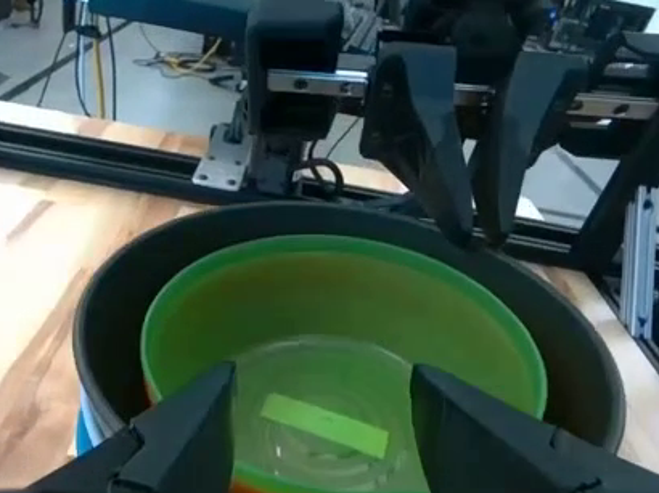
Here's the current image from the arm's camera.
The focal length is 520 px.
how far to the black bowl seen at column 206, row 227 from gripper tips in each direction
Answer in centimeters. left 3.7 cm, up 1.3 cm, forward 9.1 cm
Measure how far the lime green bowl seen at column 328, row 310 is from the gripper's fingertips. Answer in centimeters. approximately 9.1 cm
